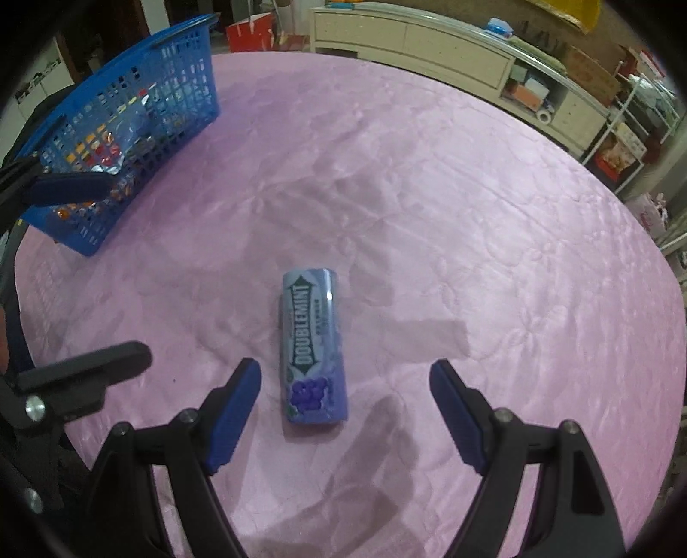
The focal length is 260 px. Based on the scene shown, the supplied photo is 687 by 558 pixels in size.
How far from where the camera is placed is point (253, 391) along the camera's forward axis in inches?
4.01

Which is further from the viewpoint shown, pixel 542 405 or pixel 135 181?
pixel 135 181

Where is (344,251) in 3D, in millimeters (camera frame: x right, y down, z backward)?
(0, -24, -156)

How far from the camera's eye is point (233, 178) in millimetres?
177

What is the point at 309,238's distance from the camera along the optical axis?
15.9cm

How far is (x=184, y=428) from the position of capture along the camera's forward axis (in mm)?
63

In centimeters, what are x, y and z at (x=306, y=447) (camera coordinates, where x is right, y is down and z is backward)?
(-2.0, 8.1, -11.8)

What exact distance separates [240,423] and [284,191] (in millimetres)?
149

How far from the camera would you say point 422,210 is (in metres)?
0.170

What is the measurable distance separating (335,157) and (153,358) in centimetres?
19.3

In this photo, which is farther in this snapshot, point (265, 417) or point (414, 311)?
point (414, 311)

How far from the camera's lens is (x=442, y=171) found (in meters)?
0.186

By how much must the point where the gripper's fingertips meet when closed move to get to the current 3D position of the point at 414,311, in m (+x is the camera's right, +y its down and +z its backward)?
(0.038, -0.025, -0.015)

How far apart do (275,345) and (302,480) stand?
0.076 metres

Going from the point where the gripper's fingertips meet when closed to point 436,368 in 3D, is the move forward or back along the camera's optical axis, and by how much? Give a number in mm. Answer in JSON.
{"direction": "back", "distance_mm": 24}

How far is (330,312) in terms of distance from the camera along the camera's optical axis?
0.405ft

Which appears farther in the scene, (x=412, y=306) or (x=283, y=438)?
(x=412, y=306)

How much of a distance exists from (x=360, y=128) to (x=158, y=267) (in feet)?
0.655

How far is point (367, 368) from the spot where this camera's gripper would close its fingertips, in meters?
0.012

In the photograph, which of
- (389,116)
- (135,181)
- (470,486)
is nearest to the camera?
(470,486)

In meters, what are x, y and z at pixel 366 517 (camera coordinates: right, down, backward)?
(0.012, 0.123, -0.103)

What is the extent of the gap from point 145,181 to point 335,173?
0.175 meters

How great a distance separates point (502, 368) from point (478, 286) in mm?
54

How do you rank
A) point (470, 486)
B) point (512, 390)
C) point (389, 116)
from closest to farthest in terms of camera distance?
point (470, 486) < point (512, 390) < point (389, 116)

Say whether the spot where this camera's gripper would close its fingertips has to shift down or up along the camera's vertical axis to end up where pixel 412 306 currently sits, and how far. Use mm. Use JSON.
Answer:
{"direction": "up", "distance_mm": 28}

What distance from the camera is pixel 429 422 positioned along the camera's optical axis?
0.405 ft

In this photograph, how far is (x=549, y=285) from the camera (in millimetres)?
154
